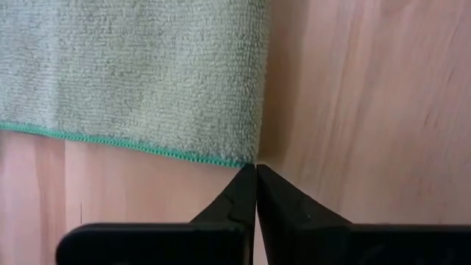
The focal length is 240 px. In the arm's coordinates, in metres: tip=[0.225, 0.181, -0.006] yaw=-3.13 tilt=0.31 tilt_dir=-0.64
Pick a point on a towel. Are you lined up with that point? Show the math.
Towel: at (133, 73)
Going straight down, the gripper lands at: (261, 172)
Error right in the image ≈ -0.058 m
Error up in the image ≈ 0.047 m
Image right, in the arm's axes = (cos(yaw), sin(yaw)) = (cos(-3.13), sin(-3.13)) = (-1.000, -0.012)
Image up, in the arm's axes = (-sin(yaw), cos(yaw)) = (0.012, -1.000)
Move = error right × image right + error up × image up = -0.058 × (-1.000, -0.012) + 0.047 × (0.012, -1.000) = (0.059, -0.046) m
New position = tip + move = (0.225, 0.181) + (0.059, -0.046) = (0.284, 0.135) m
Length of the move = √(0.059² + (-0.046)²) = 0.075 m
Lined up (within 0.02 m)? 0.075 ≥ 0.02, so no
